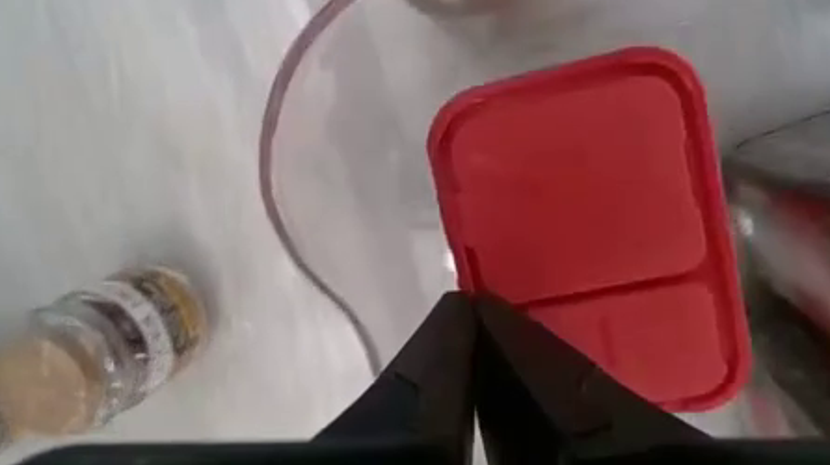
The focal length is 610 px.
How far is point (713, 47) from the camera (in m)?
0.176
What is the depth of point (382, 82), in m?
0.196
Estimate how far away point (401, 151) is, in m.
0.199
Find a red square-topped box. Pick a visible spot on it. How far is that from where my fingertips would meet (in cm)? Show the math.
Where the fingertips would meet: pixel (478, 317), depth ~ 10.9 cm
Red square-topped box: pixel (587, 222), depth ~ 10.4 cm
Ahead = object depth - fingertip depth = 10.4 - 10.9 = -0.5 cm
Right of the fingertips ~ 1.8 cm
Down from the fingertips ~ -1.7 cm
Straight-line distance = sqrt(ahead**2 + right**2 + down**2) = sqrt((-0.5)**2 + 1.8**2 + (-1.7)**2) = 2.5 cm
